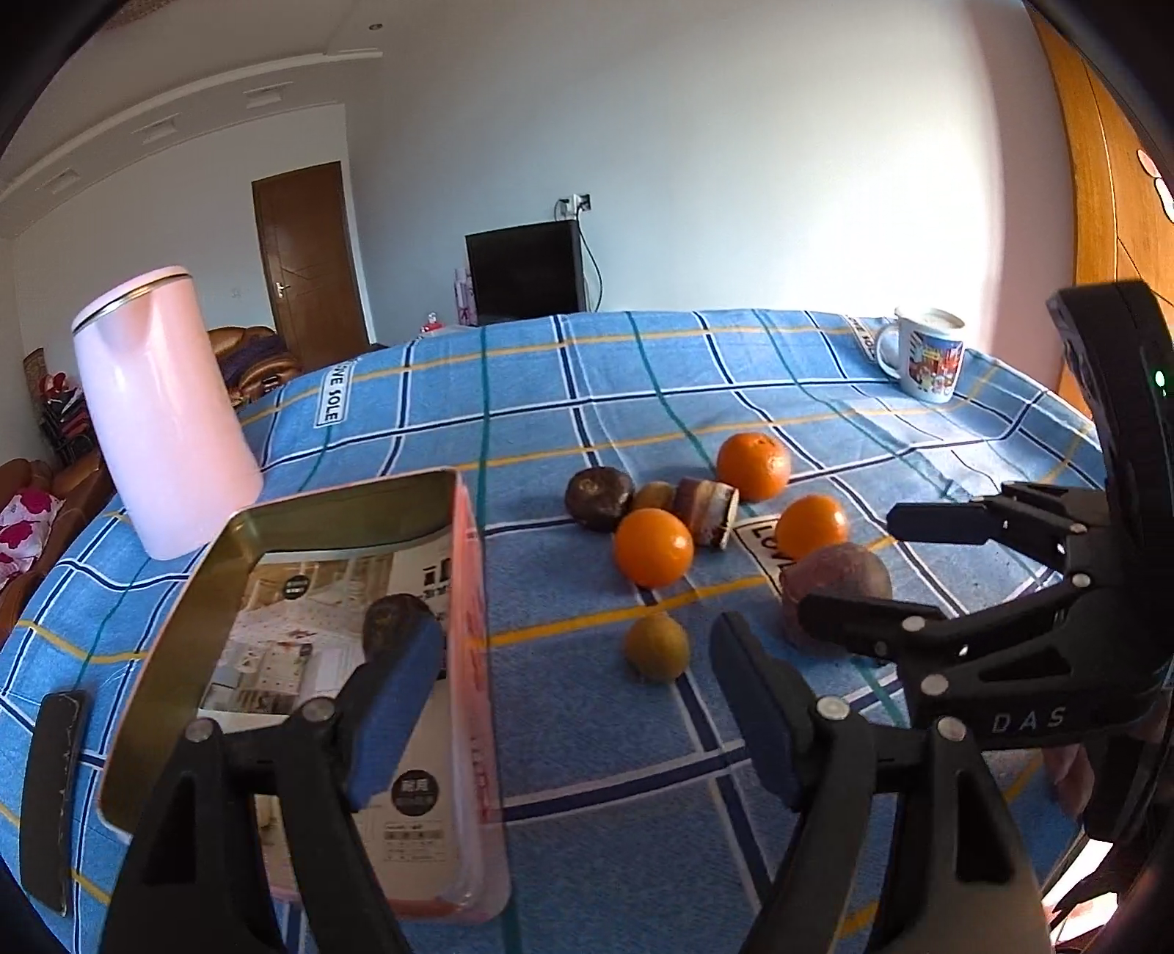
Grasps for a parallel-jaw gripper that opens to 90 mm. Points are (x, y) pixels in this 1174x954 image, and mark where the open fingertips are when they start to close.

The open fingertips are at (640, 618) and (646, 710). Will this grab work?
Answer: Yes

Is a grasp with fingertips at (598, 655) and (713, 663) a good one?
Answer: Yes

